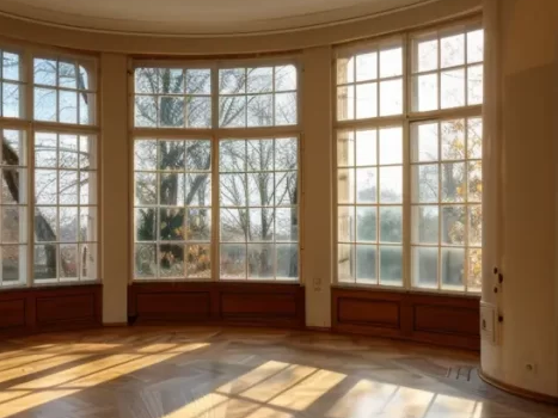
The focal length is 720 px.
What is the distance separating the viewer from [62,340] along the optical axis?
289 inches

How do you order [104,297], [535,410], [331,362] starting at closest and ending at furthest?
1. [535,410]
2. [331,362]
3. [104,297]

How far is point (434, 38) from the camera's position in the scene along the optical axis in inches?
295

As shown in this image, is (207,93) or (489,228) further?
(207,93)

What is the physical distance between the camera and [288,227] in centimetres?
837

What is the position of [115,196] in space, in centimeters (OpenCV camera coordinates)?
(-190, -15, 817)

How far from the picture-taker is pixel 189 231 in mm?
8500

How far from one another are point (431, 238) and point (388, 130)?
4.05 ft

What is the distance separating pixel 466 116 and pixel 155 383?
391 cm

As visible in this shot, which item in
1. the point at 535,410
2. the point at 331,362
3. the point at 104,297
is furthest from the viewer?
the point at 104,297

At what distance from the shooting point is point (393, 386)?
566 cm

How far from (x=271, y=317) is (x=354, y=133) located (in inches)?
90.9

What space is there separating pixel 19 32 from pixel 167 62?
1.80m

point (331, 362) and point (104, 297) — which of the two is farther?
point (104, 297)

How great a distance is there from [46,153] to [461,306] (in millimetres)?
4629

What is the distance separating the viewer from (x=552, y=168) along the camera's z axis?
17.1 feet

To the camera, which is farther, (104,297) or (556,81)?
(104,297)

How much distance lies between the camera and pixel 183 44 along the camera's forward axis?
27.5 ft

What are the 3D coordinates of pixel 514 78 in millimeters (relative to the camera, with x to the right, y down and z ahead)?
(1686, -948, 5465)

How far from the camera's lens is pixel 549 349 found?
5241 mm

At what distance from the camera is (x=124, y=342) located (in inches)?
289

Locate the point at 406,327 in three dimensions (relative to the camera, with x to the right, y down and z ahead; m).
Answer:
(1.31, 1.24, 7.65)

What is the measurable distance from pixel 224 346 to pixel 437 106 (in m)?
3.22
